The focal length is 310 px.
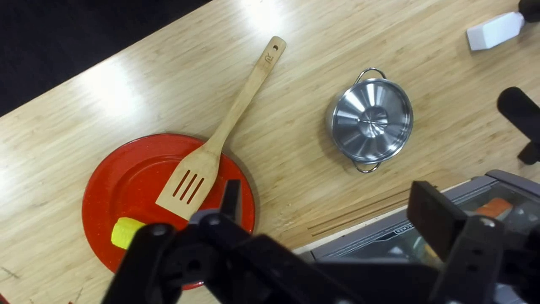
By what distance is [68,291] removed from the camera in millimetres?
502

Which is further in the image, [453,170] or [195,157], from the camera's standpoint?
[453,170]

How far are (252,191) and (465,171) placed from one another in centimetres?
37.4

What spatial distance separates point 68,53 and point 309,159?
3.835 ft

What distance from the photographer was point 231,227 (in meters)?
0.112

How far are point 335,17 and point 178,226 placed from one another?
401 millimetres

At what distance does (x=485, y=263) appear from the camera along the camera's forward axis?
8.7cm

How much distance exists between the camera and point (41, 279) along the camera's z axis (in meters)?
0.493

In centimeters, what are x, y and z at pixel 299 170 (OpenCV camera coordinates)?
(4.9, 2.8, 50.2)

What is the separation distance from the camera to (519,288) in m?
0.115

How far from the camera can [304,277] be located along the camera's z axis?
8.0 centimetres

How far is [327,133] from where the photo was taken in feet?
1.609

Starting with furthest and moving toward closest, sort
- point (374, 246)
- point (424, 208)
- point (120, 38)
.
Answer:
point (120, 38)
point (374, 246)
point (424, 208)

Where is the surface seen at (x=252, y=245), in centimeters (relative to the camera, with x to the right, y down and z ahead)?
(-0.5, 2.8, 9.4)

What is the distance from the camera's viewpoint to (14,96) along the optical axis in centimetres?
121.2

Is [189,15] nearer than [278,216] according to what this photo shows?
Yes

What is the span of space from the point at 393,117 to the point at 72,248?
52.7cm

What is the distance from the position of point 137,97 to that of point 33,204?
0.229 m

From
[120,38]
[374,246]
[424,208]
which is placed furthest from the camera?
[120,38]

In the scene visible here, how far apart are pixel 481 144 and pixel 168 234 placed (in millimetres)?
586

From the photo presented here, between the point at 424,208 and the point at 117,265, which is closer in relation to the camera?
the point at 424,208

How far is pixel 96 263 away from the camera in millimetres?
496

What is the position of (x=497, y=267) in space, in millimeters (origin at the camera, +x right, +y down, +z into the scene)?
(63, 32, 86)
